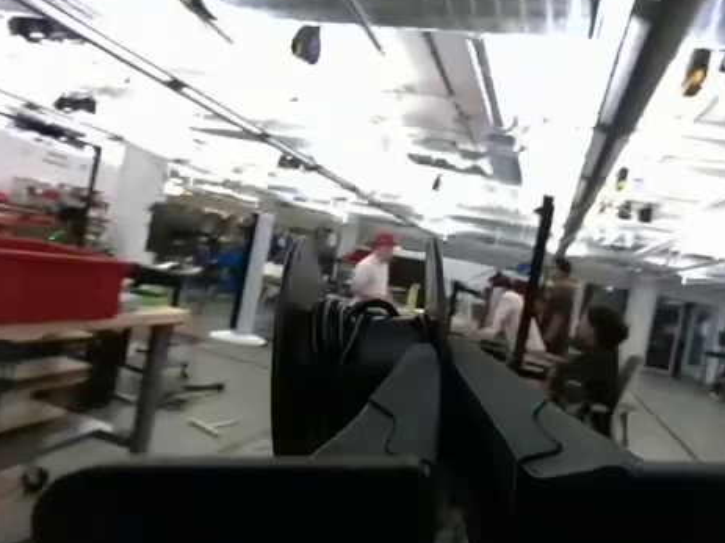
Pixel (90, 301) sits 1.69 meters from the camera.
From where the picture was taken, pixel (393, 437) is about 0.06 meters away.
The distance between the lens and pixel (459, 183) is 5.82 meters.
Depth-wise, pixel (483, 248) exceeds pixel (302, 17) by 2.78 meters.
Pixel (33, 94) sits 5.58 meters from the camera.
The image puts pixel (252, 14) at a depth of 3.11 meters.
